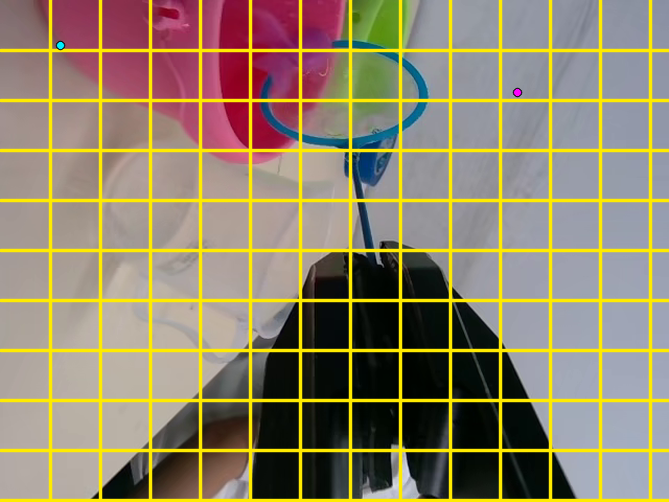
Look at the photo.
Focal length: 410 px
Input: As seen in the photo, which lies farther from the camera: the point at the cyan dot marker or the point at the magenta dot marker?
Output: point at the magenta dot marker
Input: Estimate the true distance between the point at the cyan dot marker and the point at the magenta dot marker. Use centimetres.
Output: 71.0
